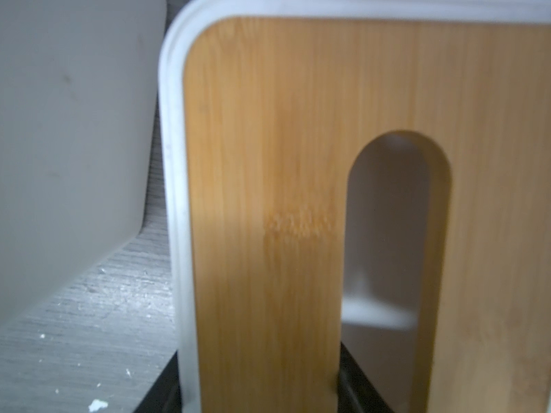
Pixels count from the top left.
Seen from the camera, point (346, 172) lies at a depth of 61mm.
Point (491, 204) lies at roughly 66mm from the camera.
The image puts point (502, 234) at a depth of 68mm.
The range from the camera to point (537, 38) is 61mm.
In this image, the depth of point (470, 93) is roughly 62mm.
